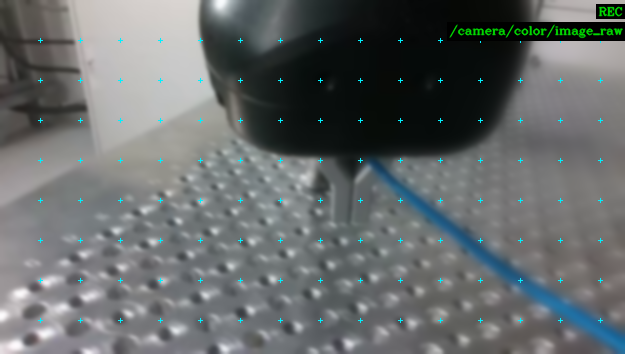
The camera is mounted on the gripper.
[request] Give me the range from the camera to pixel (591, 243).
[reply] Depth: 235 mm.
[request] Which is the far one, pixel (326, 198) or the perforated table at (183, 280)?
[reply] The more distant is pixel (326, 198).
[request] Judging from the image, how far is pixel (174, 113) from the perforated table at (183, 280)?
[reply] They're about 1362 mm apart.
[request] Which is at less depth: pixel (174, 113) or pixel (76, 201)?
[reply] It's pixel (76, 201).
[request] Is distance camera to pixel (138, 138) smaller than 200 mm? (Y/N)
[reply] N
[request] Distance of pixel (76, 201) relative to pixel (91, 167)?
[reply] It comes to 38 mm.
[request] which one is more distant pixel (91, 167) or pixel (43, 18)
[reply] Probably pixel (43, 18).
